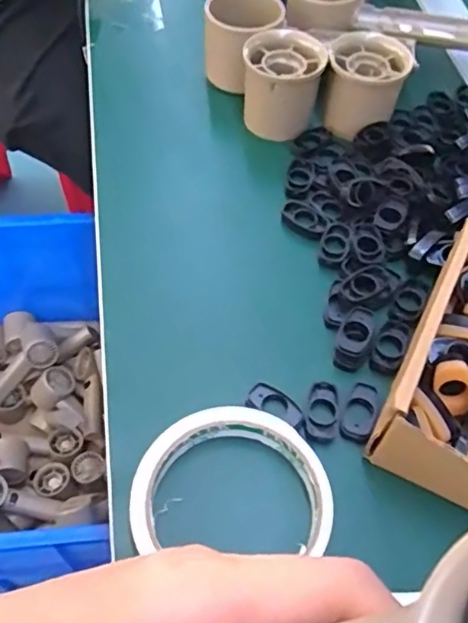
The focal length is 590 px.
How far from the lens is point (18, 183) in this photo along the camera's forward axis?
1.35 m

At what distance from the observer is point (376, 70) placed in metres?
0.41

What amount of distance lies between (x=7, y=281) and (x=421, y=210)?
0.76 metres

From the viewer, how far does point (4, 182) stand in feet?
4.40

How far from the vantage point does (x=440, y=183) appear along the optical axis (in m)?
0.41

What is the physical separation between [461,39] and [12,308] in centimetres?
79.8

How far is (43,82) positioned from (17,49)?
0.160 feet

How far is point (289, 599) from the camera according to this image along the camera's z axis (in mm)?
128

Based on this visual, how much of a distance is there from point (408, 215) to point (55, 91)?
22.29 inches

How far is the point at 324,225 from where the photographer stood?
15.04 inches

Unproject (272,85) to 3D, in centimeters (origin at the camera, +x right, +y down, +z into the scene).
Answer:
(2.6, -15.2, 40.6)

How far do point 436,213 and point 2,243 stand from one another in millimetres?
710

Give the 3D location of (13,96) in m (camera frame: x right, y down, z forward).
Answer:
(-0.279, -0.271, 0.759)

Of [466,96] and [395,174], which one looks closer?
[395,174]

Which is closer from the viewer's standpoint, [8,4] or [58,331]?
[8,4]

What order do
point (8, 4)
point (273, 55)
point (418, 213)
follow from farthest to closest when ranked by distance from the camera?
point (8, 4), point (273, 55), point (418, 213)

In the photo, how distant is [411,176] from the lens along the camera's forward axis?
40.7 cm

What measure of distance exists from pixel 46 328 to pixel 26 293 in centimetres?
7.5

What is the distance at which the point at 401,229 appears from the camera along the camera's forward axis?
1.237ft

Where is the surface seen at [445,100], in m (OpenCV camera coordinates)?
(0.162, -0.162, 0.463)

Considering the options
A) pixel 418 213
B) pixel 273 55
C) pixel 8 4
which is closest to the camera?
pixel 418 213

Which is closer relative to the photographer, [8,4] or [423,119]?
[423,119]

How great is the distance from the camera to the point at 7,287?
38.40 inches
